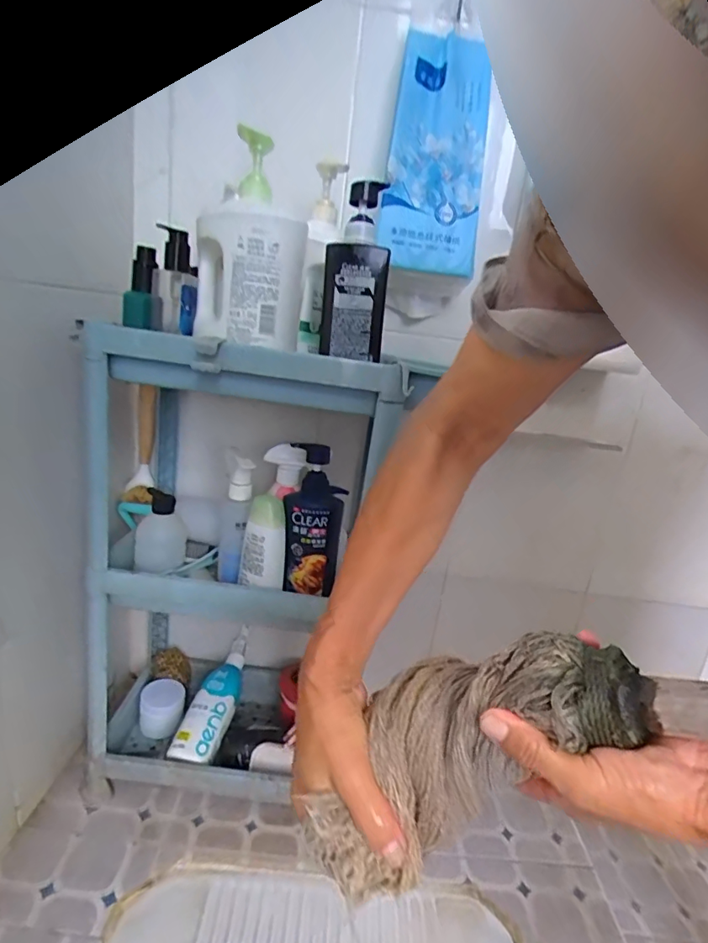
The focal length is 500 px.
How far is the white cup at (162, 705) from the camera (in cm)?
84.0
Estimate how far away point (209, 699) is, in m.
0.783
